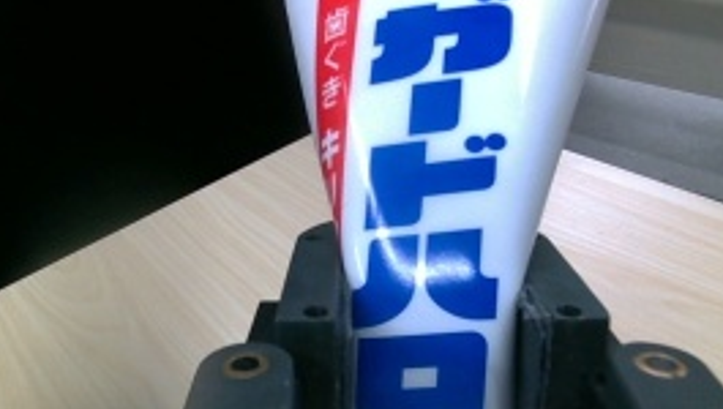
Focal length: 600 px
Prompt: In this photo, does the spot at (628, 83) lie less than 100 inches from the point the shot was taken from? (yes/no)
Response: Yes

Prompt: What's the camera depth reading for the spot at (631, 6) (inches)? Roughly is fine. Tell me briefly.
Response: 53 inches or so.

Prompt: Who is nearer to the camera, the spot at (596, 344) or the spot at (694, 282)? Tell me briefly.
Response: The spot at (596, 344).

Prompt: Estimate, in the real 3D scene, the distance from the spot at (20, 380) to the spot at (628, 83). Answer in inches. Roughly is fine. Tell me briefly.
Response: Roughly 56 inches.

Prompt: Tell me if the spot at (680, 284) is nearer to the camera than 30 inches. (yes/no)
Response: Yes

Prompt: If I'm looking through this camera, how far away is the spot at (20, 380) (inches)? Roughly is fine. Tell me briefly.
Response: Looks like 14 inches.

